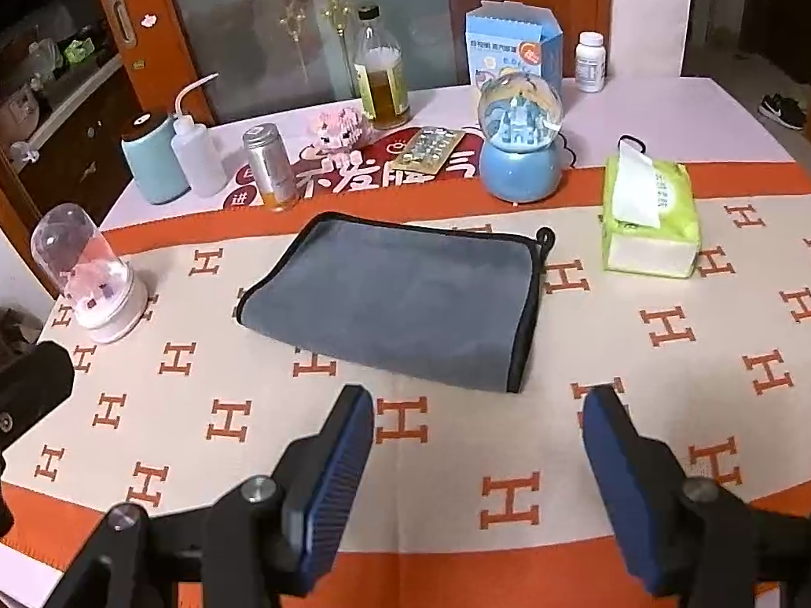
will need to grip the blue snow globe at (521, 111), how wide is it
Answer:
It measures about 8.6 cm.
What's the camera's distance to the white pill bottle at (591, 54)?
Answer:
I'd estimate 73.1 cm.
